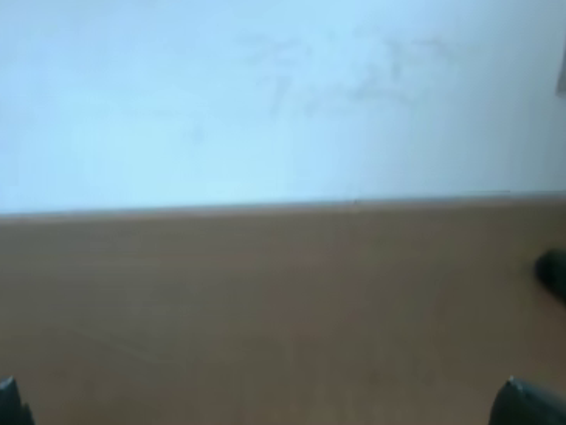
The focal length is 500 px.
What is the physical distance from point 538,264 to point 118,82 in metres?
0.477

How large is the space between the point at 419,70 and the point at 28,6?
0.434 meters

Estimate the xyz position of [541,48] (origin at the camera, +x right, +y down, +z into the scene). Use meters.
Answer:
(0.284, -0.180, 0.569)

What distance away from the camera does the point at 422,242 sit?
21.36 inches

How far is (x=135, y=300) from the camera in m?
0.459

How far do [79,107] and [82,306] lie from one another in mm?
252

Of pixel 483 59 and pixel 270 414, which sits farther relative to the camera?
pixel 483 59

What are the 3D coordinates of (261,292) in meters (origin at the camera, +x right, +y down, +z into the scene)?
(-0.021, 0.074, 0.464)

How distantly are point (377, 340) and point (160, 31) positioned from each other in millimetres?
394

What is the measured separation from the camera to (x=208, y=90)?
577mm

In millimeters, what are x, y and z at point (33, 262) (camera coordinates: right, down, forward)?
(-268, 54, 524)

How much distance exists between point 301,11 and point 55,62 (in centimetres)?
28.2

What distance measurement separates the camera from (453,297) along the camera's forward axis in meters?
0.450

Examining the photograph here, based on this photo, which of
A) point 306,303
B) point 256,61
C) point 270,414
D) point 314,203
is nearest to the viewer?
point 270,414

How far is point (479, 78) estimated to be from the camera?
0.581 meters

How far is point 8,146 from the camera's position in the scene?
0.598 meters

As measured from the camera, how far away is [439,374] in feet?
1.195

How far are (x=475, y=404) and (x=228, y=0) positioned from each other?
44.5 centimetres

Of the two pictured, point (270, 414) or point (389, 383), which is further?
point (389, 383)

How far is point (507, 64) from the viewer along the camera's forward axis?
1.887 ft

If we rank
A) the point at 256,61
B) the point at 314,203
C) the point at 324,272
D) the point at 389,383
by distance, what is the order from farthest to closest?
1. the point at 314,203
2. the point at 256,61
3. the point at 324,272
4. the point at 389,383

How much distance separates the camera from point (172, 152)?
1.995 ft

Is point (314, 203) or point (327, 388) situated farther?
point (314, 203)
